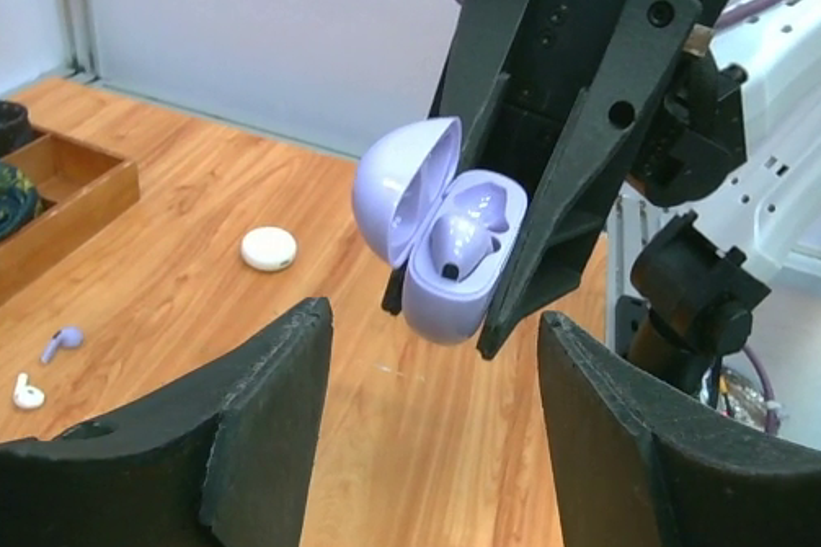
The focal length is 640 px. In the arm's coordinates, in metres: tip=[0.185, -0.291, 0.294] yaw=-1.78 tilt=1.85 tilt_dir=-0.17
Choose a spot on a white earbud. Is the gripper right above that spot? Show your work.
White earbud: pixel (25, 394)
Going straight down, the gripper lands at: (429, 316)
Offset right in the picture ≈ -0.238 m
Offset up in the picture ≈ 0.172 m (measured in the arm's xy plane; from this camera angle, the point appears below the landing spot)
Picture right, in the arm's axes = (cos(yaw), sin(yaw)) = (cos(-1.78), sin(-1.78)) = (-0.208, -0.978)
Picture up, in the arm's axes = (-sin(yaw), cos(yaw)) = (0.978, -0.208)
Move = offset right × picture right + offset up × picture up = -0.238 × (-0.208, -0.978) + 0.172 × (0.978, -0.208) = (0.218, 0.197) m
Goal = tip + move = (0.185, -0.291) + (0.218, 0.197) = (0.403, -0.094) m
Length of the move = √(0.218² + 0.197²) = 0.294 m
Lined up (within 0.02 m)? 0.294 ≥ 0.02, so no
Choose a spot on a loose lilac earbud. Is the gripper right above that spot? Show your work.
Loose lilac earbud: pixel (61, 342)
Going straight down, the gripper lands at: (429, 316)
Offset right in the picture ≈ -0.238 m
Offset up in the picture ≈ 0.222 m (measured in the arm's xy plane; from this camera angle, the point appears below the landing spot)
Picture right, in the arm's axes = (cos(yaw), sin(yaw)) = (cos(-1.78), sin(-1.78)) = (-0.208, -0.978)
Picture up, in the arm's axes = (-sin(yaw), cos(yaw)) = (0.978, -0.208)
Move = offset right × picture right + offset up × picture up = -0.238 × (-0.208, -0.978) + 0.222 × (0.978, -0.208) = (0.267, 0.187) m
Goal = tip + move = (0.185, -0.291) + (0.267, 0.187) = (0.452, -0.104) m
Length of the move = √(0.267² + 0.187²) = 0.326 m
Lined up (within 0.02 m)? 0.326 ≥ 0.02, so no
